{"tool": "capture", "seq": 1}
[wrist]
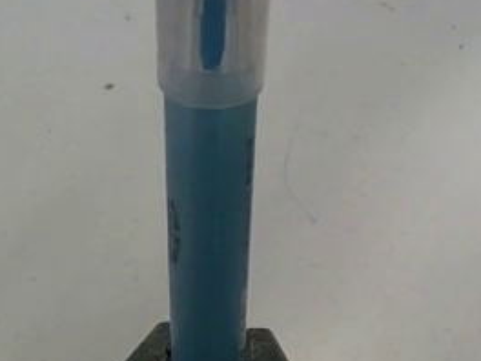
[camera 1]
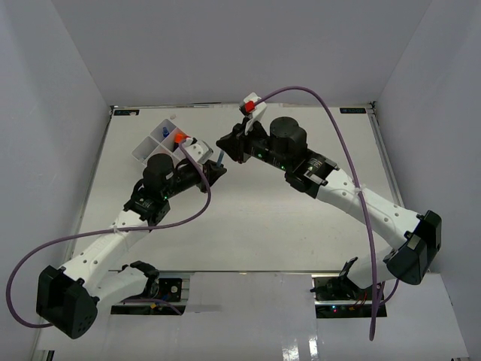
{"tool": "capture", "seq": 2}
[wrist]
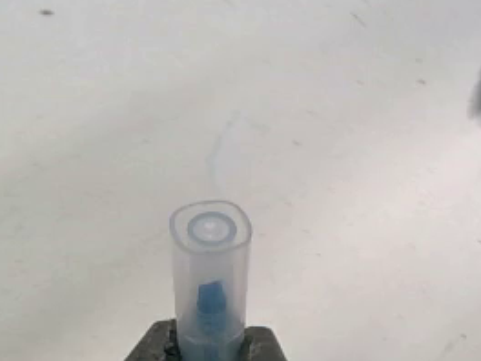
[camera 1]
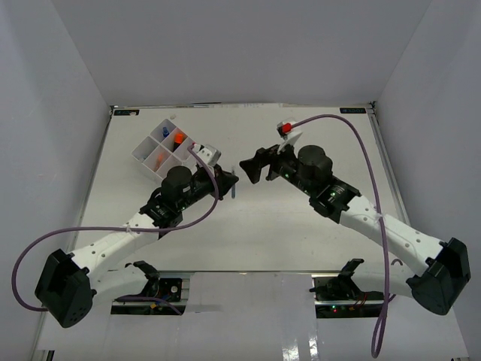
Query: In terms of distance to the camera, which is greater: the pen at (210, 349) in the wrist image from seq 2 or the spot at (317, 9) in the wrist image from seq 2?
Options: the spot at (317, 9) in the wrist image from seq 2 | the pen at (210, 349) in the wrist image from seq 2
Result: the spot at (317, 9) in the wrist image from seq 2
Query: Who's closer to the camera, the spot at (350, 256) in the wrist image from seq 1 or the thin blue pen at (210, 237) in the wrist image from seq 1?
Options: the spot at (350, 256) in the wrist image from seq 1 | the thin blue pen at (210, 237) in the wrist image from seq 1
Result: the thin blue pen at (210, 237) in the wrist image from seq 1
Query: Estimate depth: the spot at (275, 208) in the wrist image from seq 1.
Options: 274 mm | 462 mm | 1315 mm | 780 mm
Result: 462 mm
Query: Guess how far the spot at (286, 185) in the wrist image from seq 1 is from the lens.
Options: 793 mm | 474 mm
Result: 474 mm
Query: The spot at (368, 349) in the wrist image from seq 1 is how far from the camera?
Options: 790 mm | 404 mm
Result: 404 mm
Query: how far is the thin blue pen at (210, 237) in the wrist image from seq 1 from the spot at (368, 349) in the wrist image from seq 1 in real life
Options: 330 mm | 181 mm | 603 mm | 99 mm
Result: 330 mm
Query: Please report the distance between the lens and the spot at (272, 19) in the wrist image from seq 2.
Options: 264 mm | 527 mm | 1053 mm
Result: 527 mm
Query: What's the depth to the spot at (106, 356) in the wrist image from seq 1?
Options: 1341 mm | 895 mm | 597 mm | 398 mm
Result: 398 mm
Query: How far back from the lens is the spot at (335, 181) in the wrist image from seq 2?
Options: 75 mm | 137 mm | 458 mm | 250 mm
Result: 458 mm
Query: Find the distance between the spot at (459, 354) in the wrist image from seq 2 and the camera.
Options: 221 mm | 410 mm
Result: 410 mm
